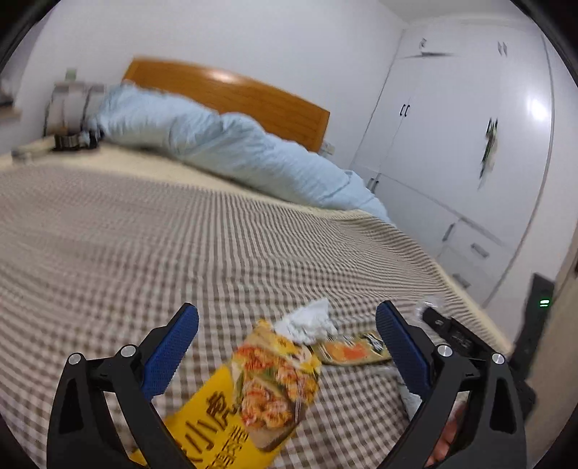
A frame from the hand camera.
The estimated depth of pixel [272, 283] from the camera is 30.4 cm.
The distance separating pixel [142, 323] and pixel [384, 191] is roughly 178.5 cm.
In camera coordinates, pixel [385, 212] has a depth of 84.0 cm.
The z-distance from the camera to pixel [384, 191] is 161.7 cm.
